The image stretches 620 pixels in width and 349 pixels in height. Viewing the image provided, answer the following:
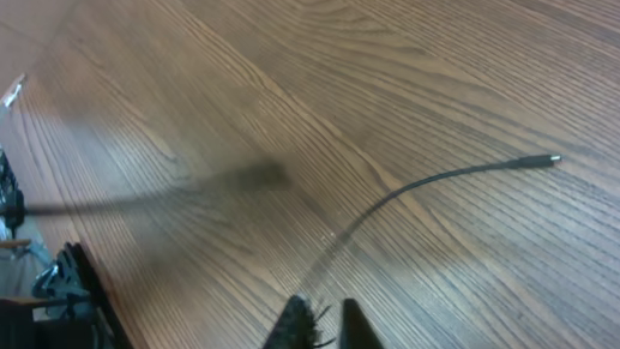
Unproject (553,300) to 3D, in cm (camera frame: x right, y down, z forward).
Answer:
(19.0, 9.8, 29.1)

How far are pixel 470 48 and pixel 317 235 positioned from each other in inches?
9.48

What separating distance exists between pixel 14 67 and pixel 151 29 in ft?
1.149

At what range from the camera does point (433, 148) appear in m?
0.365

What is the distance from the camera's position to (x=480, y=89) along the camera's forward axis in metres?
0.356

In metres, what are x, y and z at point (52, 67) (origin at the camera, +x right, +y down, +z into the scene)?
(-0.484, -0.201, 0.755)

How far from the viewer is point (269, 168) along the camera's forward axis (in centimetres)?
45.4

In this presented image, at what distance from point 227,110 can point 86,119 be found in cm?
30.1

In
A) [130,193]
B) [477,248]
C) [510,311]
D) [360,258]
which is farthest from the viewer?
[130,193]

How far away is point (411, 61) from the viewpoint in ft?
1.300

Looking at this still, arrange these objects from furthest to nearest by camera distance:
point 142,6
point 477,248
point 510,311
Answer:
point 142,6 > point 477,248 > point 510,311

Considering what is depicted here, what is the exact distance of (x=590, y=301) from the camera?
11.01 inches

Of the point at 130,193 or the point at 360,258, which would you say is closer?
the point at 360,258

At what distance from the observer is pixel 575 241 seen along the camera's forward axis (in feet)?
0.961

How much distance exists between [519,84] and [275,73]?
27.5 cm

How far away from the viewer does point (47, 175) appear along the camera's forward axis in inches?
26.71

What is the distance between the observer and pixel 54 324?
1.477 feet

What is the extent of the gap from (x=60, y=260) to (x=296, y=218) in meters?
0.386

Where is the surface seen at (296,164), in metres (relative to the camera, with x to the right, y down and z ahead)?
(-0.014, -0.011, 0.436)

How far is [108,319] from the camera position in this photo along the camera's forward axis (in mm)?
505

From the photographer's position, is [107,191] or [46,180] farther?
[46,180]

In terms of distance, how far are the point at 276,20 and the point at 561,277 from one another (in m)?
0.423

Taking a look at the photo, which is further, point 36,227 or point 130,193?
point 36,227
